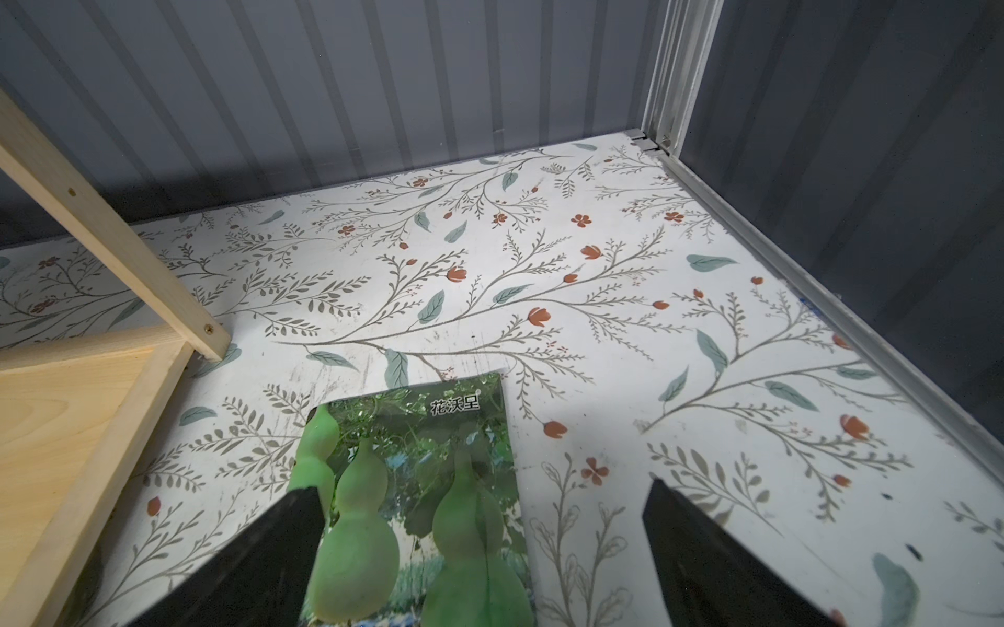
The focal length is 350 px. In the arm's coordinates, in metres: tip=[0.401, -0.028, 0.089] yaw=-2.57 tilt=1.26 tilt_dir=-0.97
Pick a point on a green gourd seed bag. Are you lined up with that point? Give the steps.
Green gourd seed bag: at (408, 489)
Where the gripper would land if lowered straight down: (504, 575)
Offset right in the picture: about -0.047 m
Offset up in the picture: about 0.034 m
Picture right, in the arm's axes = (cos(yaw), sin(yaw)) = (cos(-2.57), sin(-2.57)) = (-0.841, -0.541)
Picture up, in the arm's axes = (-sin(yaw), cos(yaw)) = (0.541, -0.841)
Move = offset right * picture right + offset up * picture up = -0.047 * (-0.841, -0.541) + 0.034 * (0.541, -0.841) = (0.058, -0.003) m
Goal = tip + move = (0.401, -0.028) + (0.058, -0.003) = (0.459, -0.031) m
Length of the move = sqrt(0.058^2 + (-0.003)^2) = 0.058 m
Lined up (within 0.02 m)? 0.058 >= 0.02, so no
